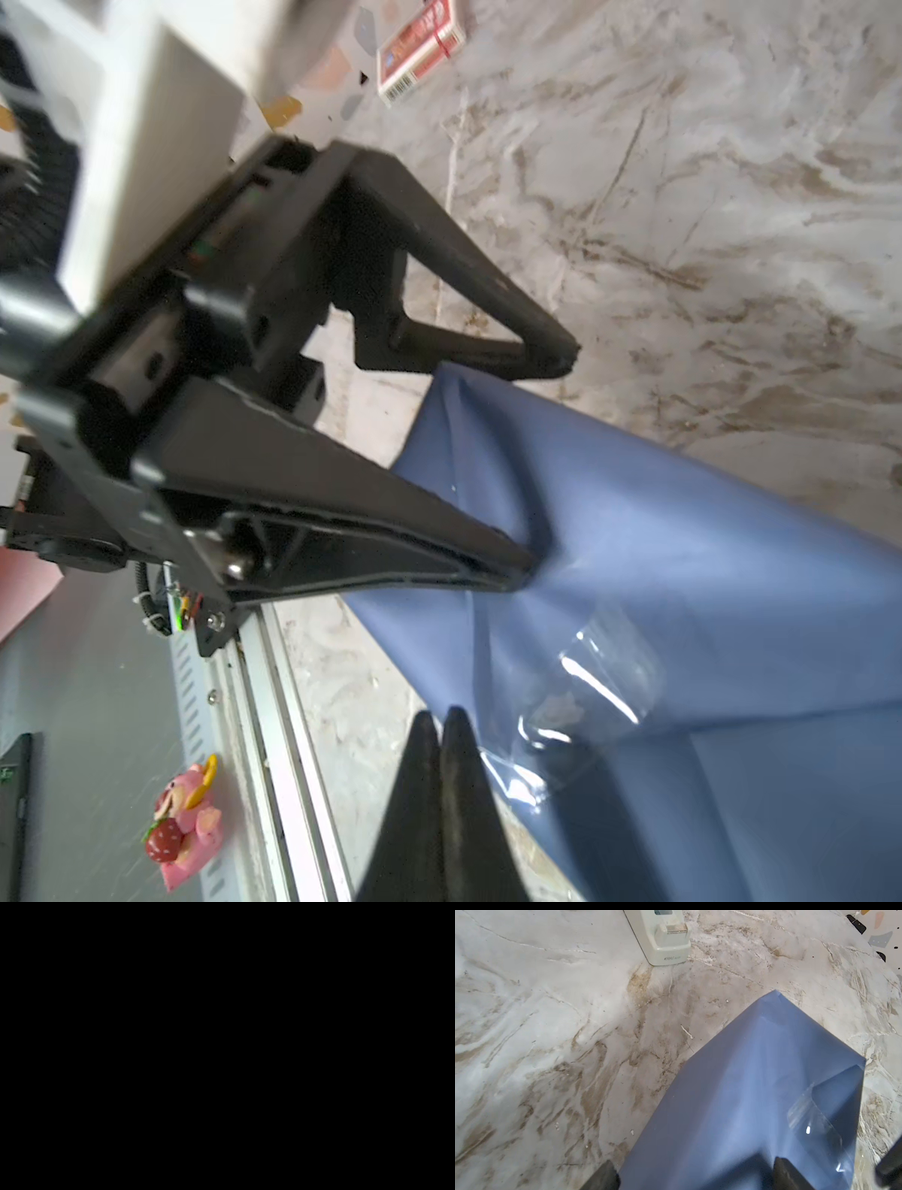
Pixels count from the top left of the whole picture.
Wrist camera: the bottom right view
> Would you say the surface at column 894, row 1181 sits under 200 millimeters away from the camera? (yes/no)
yes
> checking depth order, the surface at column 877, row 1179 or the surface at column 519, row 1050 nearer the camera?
the surface at column 877, row 1179
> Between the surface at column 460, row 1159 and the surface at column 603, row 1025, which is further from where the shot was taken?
the surface at column 603, row 1025
